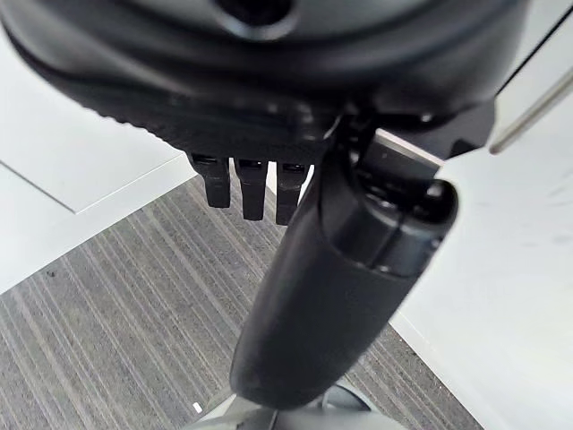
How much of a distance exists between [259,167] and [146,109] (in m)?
0.060

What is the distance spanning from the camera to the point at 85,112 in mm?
421

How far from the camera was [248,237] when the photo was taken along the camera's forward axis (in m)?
0.635

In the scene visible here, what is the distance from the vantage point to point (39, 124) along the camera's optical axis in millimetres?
387

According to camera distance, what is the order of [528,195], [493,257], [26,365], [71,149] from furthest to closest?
[26,365], [71,149], [493,257], [528,195]

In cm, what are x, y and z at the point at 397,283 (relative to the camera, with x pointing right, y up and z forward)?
(2.0, -1.2, 5.7)

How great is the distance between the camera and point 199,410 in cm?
52.1

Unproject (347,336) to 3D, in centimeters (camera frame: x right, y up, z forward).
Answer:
(1.1, -2.7, 6.6)

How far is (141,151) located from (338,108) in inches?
24.25

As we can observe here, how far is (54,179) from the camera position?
1.520 ft

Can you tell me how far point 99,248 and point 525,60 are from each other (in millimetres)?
728

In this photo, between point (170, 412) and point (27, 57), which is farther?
point (170, 412)

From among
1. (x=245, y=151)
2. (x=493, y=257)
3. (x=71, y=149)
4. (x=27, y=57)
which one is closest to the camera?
(x=27, y=57)

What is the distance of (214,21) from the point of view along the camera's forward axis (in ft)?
0.139

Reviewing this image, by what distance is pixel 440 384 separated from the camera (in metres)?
0.564

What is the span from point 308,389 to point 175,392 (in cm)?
58.2

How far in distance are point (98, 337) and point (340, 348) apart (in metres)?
0.656

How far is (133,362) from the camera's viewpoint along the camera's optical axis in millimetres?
533

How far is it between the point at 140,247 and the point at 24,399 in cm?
34.1

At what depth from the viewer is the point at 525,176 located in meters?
0.194

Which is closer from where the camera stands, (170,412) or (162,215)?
(170,412)

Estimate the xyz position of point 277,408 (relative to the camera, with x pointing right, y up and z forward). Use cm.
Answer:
(-0.8, -5.9, 8.7)

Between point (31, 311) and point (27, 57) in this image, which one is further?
point (31, 311)
